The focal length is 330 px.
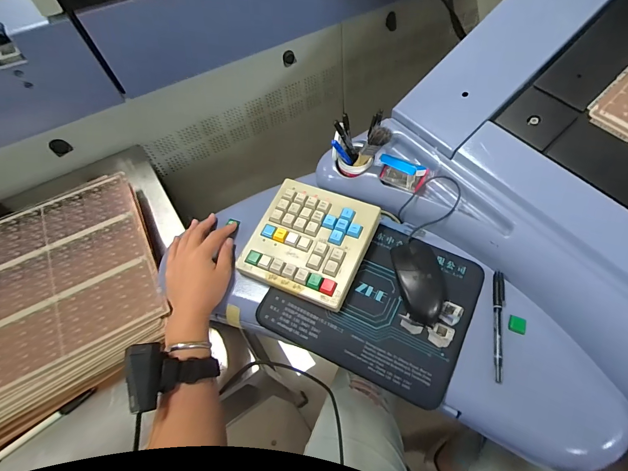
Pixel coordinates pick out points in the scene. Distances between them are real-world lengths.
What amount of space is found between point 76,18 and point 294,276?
53.4 centimetres

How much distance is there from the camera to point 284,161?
3.609 ft

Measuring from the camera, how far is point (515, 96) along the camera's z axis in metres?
0.445

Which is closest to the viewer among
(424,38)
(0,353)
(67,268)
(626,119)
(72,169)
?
(626,119)

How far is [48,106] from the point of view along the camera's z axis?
0.981 m

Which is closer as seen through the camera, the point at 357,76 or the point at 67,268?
the point at 67,268

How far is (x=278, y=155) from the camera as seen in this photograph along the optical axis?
1076 millimetres

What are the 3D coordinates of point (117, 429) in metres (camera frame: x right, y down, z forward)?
(-0.279, 0.280, 0.513)

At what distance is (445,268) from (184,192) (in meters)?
0.790

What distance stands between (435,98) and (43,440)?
2.478 ft

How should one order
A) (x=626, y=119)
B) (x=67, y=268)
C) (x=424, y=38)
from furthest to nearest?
(x=424, y=38) → (x=67, y=268) → (x=626, y=119)

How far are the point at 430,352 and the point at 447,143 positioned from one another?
290 mm

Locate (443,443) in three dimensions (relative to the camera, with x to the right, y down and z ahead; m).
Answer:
(0.350, 0.560, 0.868)

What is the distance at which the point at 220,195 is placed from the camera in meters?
1.073

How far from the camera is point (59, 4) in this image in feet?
1.793

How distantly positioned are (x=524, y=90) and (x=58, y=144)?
862mm

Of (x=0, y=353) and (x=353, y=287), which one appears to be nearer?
(x=353, y=287)

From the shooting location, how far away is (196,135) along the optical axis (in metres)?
0.893

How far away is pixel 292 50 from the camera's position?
0.844 metres

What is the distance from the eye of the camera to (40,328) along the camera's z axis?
543 mm

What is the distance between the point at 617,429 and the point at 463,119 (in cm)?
42.8

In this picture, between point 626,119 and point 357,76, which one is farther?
point 357,76

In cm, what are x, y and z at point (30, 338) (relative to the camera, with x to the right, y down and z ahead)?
(-41.2, 15.1, 53.6)
